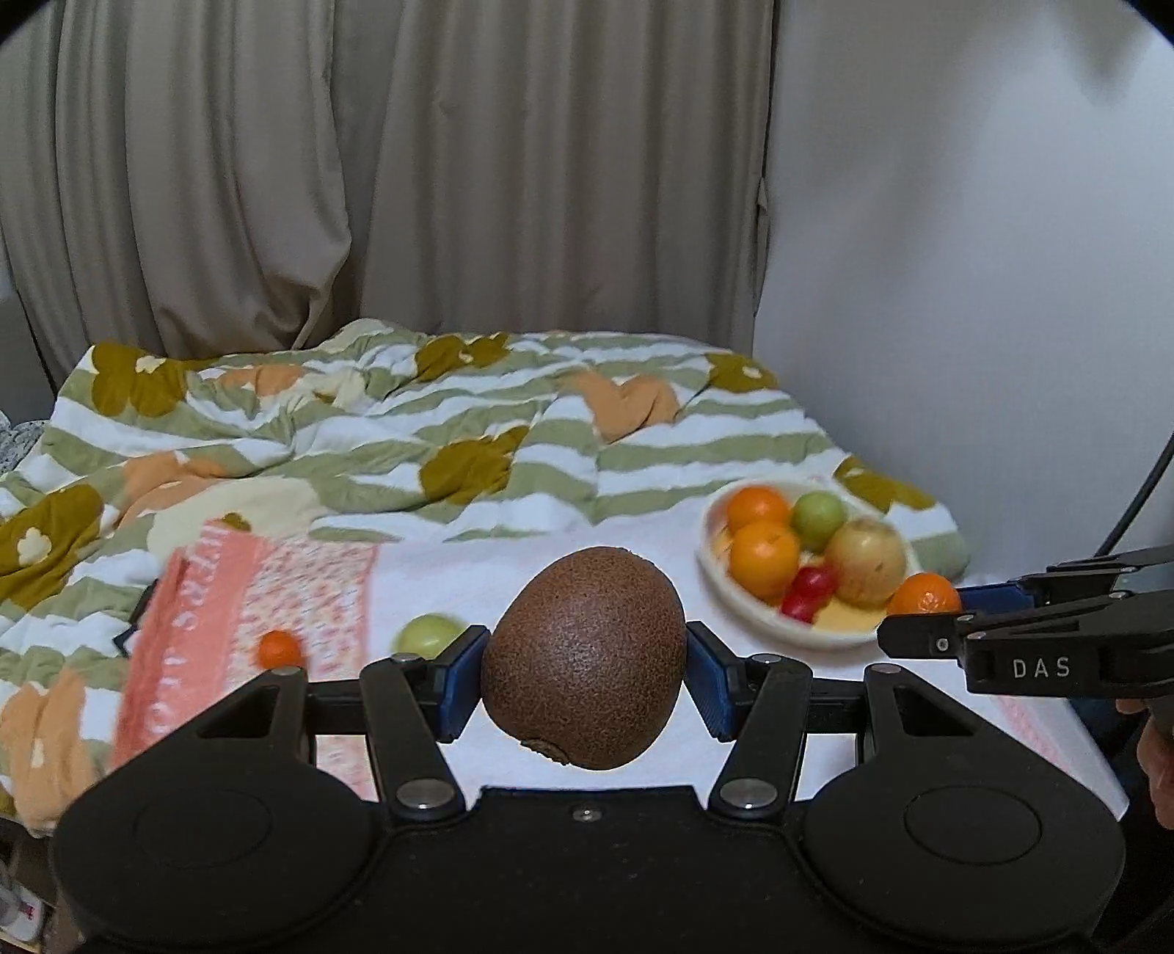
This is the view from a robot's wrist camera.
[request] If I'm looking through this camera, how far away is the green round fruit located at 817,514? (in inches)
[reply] 17.4
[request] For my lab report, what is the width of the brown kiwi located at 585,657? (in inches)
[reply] 1.9
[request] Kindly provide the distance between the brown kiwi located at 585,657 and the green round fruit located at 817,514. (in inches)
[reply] 14.8
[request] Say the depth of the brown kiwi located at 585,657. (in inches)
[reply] 5.0
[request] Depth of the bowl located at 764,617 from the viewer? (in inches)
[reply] 14.4
